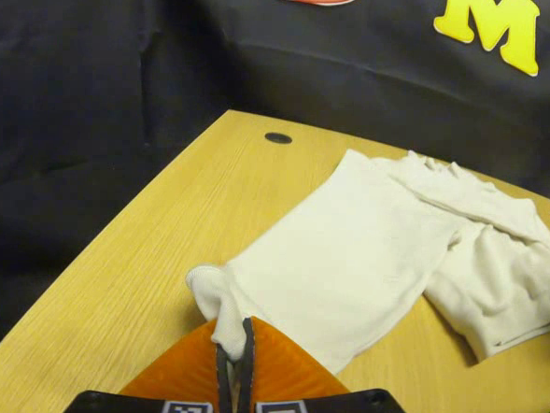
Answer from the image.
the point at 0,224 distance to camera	454 millimeters
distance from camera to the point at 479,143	618 millimeters
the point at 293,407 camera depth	67 millimeters
